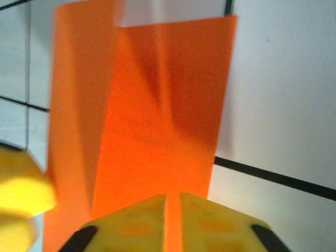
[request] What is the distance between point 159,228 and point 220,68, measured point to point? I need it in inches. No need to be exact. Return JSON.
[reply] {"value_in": 3}
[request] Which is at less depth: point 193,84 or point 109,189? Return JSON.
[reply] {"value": "point 193,84"}
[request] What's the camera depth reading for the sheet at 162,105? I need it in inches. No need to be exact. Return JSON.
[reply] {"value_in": 4}
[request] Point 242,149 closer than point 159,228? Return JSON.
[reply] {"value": false}
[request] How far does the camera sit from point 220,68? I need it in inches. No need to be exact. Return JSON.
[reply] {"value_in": 4}
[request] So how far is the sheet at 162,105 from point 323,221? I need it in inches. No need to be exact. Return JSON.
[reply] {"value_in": 3}
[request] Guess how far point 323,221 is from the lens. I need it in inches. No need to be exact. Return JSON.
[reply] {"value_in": 3}
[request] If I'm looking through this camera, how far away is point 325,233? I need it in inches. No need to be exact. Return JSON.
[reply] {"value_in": 3}
